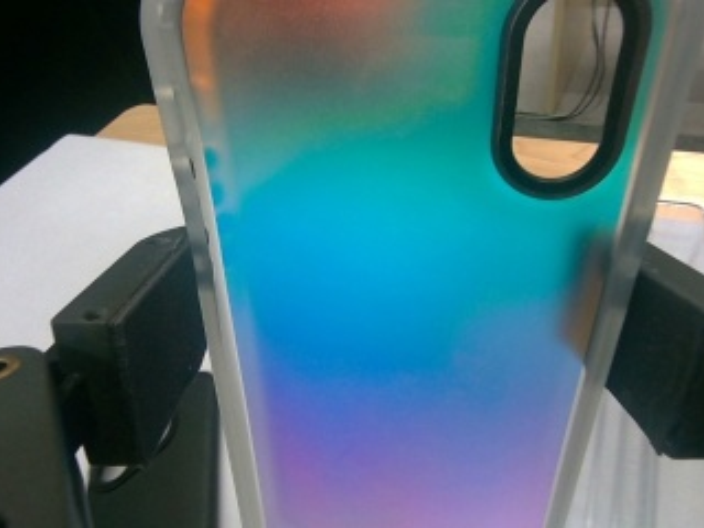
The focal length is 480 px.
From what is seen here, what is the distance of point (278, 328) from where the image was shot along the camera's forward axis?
8.2 cm

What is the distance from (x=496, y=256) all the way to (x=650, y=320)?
0.029 m

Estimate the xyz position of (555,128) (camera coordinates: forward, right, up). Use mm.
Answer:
(1349, 576, 383)

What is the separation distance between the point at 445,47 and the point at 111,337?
0.196 feet

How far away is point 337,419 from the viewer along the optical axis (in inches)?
3.55

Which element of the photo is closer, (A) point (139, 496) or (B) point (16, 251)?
(A) point (139, 496)

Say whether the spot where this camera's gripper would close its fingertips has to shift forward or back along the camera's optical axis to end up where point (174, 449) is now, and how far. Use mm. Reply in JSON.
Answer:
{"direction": "forward", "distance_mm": 161}

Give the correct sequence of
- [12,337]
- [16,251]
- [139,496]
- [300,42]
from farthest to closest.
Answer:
[16,251], [12,337], [139,496], [300,42]

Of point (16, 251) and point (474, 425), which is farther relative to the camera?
point (16, 251)

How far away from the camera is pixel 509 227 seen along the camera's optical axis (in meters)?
0.073

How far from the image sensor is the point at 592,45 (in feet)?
4.321

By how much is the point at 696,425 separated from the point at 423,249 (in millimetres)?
51

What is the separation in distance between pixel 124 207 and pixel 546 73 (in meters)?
1.233

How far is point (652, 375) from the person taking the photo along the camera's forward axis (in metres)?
0.079

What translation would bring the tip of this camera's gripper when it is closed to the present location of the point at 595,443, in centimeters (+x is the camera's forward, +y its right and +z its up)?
(12.1, 11.0, -8.1)

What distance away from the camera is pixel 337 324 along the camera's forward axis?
81mm

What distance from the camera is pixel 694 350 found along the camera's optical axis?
70 mm

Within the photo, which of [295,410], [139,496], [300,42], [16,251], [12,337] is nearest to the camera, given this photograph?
[300,42]

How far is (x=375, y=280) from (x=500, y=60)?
1.44 inches

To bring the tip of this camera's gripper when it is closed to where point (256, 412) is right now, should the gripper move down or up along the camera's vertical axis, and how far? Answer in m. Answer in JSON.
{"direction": "down", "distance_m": 0.022}

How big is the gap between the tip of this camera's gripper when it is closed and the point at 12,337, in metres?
0.388

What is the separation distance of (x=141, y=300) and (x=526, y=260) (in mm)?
60

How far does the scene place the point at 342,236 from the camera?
0.244 ft

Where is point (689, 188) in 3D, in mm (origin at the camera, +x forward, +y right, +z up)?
(358, 255, 57)

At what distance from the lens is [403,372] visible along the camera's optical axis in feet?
0.280

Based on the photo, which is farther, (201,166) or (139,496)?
(139,496)

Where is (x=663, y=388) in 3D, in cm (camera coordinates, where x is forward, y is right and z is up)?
(7.7, 5.0, -2.0)
